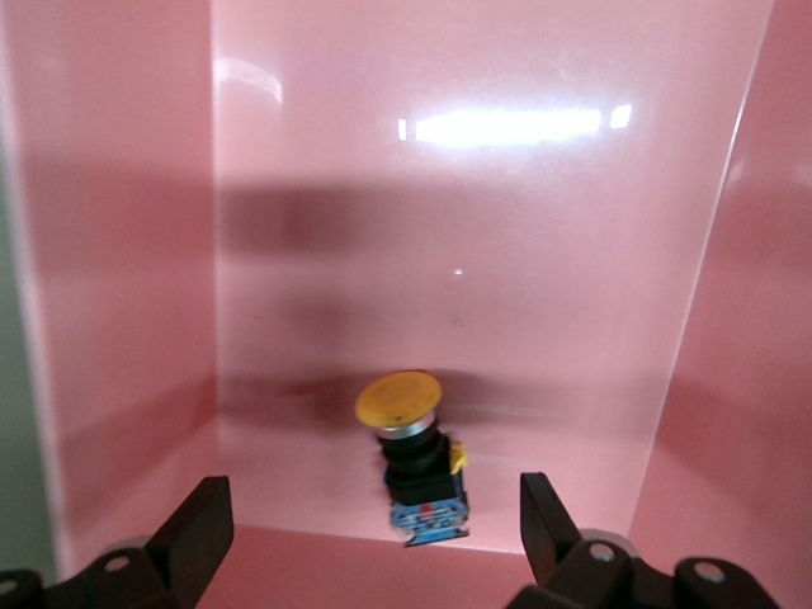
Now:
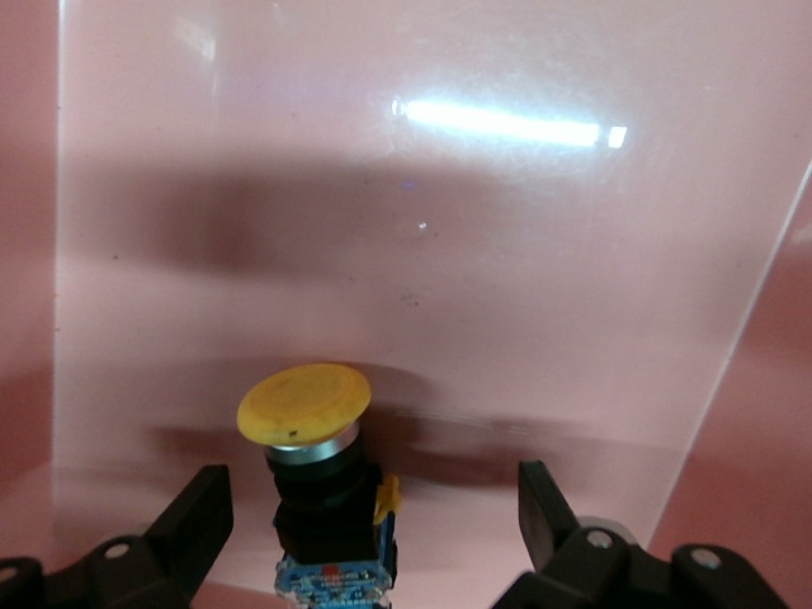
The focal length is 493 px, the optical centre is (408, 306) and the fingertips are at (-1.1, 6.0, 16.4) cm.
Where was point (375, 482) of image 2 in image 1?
[450, 447]
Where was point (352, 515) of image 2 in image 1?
[436, 469]
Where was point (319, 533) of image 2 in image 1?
[418, 482]
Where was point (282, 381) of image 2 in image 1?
[382, 386]
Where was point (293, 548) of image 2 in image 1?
[399, 496]
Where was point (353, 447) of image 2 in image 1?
[433, 425]
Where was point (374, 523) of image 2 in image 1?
[451, 473]
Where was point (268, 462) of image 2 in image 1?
[378, 438]
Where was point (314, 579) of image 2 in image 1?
[415, 515]
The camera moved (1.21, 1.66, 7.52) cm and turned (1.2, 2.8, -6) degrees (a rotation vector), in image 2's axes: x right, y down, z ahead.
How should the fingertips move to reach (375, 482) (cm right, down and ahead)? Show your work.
Match in image 1: (450, 447)
Lens distortion: small
Without the rotation = (450, 447) rotated by (-1.2, -2.8, 6) degrees = (410, 460)
Parallax in x = 410 - 375 = 35 px
Pixels from centre = 410 - 408 = 2 px
Depth = (focal length × move right - pixels from centre × move ahead) / parallax = (493 × 1.21 - 2 × 7.52) / 35 = (596.53 - 15.04) / 35 = 581.49 / 35 = 16.6 cm
Right of the camera = (x - centre x) × depth / focal length = (375 - 408) × 16.6 / 493 = -1.1 cm
Down from the camera = (y - centre y) × depth / focal length = (482 - 306) × 16.6 / 493 = 5.9 cm
Offset = (right, down, depth) - fingertips = (-1.1, 5.9, 16.6) - (-1.1, 6.0, 16.4) = (0.0, -0.1, 0.2) cm
Would the fingertips close on that exact spot? yes
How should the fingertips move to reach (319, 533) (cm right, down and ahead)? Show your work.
Match in image 1: (418, 482)
Lens distortion: small
Without the rotation = (418, 482) rotated by (-1.2, -2.8, 6) degrees = (375, 493)
Parallax in x = 375 - 319 = 56 px
Pixels from centre = 375 - 408 = -33 px
Depth = (focal length × move right - pixels from centre × move ahead) / parallax = (493 × 1.21 - (-33) × 7.52) / 56 = (596.53 - (-248.16)) / 56 = 844.69 / 56 = 15.1 cm
Right of the camera = (x - centre x) × depth / focal length = (319 - 408) × 15.1 / 493 = -2.7 cm
Down from the camera = (y - centre y) × depth / focal length = (533 - 306) × 15.1 / 493 = 7.0 cm
Offset = (right, down, depth) - fingertips = (-2.7, 7.0, 15.1) - (-1.1, 6.0, 16.4) = (-1.6, 1.0, -1.3) cm
Would the fingertips close on that exact spot? yes
